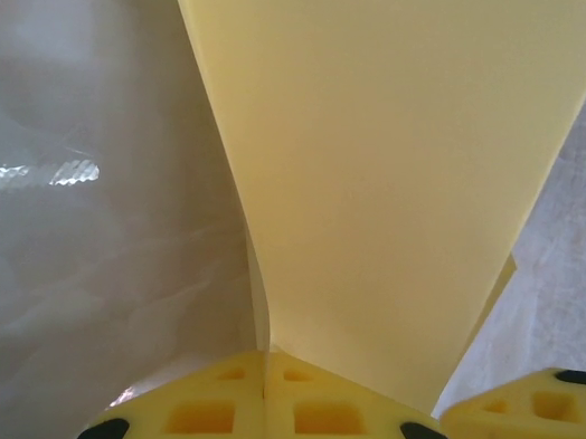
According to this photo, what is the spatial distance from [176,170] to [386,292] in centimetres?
6.0

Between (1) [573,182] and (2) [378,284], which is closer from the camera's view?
(2) [378,284]

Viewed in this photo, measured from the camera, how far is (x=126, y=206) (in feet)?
0.287

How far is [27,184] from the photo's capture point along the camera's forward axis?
0.074 m

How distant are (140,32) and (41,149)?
3.0cm

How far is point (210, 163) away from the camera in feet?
0.330

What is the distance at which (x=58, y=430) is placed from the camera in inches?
3.29

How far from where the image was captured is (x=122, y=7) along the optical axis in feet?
0.267

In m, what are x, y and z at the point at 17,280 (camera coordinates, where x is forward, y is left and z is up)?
(0.075, 0.049, -0.011)

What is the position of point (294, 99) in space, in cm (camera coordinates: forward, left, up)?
(9.4, 0.0, 2.6)

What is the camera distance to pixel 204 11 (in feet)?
0.281

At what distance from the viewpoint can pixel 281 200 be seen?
0.099 meters

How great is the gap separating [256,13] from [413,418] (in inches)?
3.09

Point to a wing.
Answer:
(393, 154)

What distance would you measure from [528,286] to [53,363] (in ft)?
0.858

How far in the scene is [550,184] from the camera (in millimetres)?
272

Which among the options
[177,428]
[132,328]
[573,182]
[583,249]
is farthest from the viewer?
[583,249]

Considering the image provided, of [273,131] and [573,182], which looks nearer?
[273,131]
